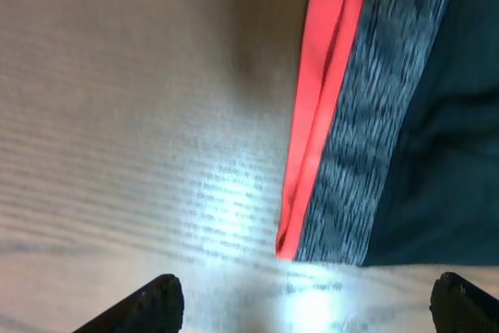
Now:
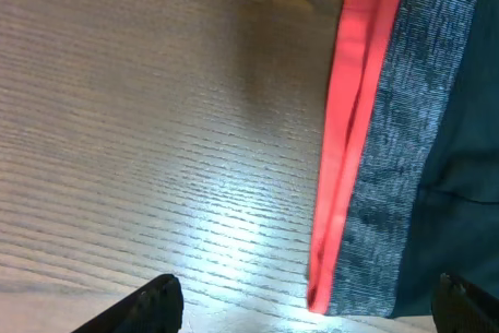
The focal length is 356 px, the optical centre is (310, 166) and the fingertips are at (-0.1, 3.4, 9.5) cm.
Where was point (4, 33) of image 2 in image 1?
out of view
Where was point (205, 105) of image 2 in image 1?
[191, 48]
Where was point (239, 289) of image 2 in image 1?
[236, 244]
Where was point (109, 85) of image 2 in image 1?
[86, 28]
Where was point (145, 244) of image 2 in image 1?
[135, 199]
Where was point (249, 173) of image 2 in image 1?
[241, 121]
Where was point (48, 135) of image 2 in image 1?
[23, 84]
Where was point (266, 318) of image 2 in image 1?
[266, 273]
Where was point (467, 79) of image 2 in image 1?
[458, 6]
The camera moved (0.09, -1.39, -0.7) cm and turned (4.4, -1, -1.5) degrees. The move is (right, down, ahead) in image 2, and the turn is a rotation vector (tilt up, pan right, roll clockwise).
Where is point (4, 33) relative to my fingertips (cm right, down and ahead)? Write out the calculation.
In image 1: out of view, so can't triangulate
Depth: about 17.7 cm
Right of the camera: about -15.4 cm
Down from the camera: about -6.7 cm
From the fingertips = (right, down, depth) - fingertips = (-15.4, -6.7, 17.7) - (-0.1, 3.4, 9.5) = (-15.3, -10.1, 8.2) cm
Between the fingers? no
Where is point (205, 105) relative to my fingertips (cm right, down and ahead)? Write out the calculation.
In image 1: (191, 48)
Lens distortion: small
Corrected for the turn = (191, 48) rotated by (-4.4, 1, 1.5) degrees = (203, 75)
Parallax in y = 75 - 105 = -30 px
Pixels from centre = 75 - 166 = -91 px
Depth = (focal length * move down - pixels from centre * move ahead) / parallax = (356 * (-1.39) - (-91) * (-0.7)) / (-30) = (-494.84 - 63.7) / (-30) = -558.54 / (-30) = 18.6 cm
Right of the camera = (x - centre x) * depth / focal length = (205 - 310) * 18.6 / 356 = -5.5 cm
Down from the camera = (y - centre y) * depth / focal length = (105 - 166) * 18.6 / 356 = -3.2 cm
From the fingertips = (right, down, depth) - fingertips = (-5.5, -3.2, 18.6) - (-0.1, 3.4, 9.5) = (-5.4, -6.6, 9.1) cm
Between the fingers? no
